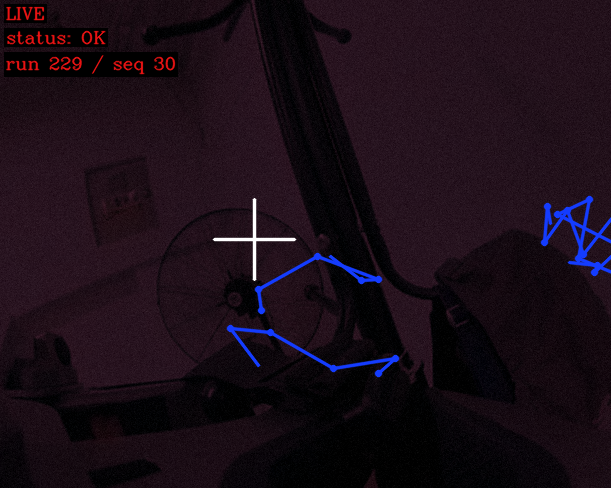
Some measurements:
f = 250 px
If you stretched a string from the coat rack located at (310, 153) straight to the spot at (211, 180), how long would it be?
The real-world distance between the coat rack located at (310, 153) and the spot at (211, 180) is approximately 220.5 cm.
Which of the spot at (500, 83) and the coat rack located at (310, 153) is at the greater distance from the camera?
Comparing the coat rack located at (310, 153) and the spot at (500, 83), the more distant object is the spot at (500, 83).
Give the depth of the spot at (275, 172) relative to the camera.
The distance from the camera to the spot at (275, 172) is 138.7 cm.
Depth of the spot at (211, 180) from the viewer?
The spot at (211, 180) has a depth from the camera of 220.9 cm.
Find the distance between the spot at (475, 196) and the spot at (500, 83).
Taking depth into account, the spot at (475, 196) and the spot at (500, 83) are 30.4 cm apart.
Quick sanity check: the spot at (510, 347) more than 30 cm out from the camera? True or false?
False
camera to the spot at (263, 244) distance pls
From where the picture was taken, the spot at (263, 244) is about 131.0 cm away.
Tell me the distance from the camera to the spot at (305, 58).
In camera coordinates, the spot at (305, 58) has a depth of 20.7 cm.
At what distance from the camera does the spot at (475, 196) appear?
From the lens, the spot at (475, 196) is about 57.2 cm away.
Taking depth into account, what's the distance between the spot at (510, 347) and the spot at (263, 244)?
The actual distance between the spot at (510, 347) and the spot at (263, 244) is close to 122.7 cm.
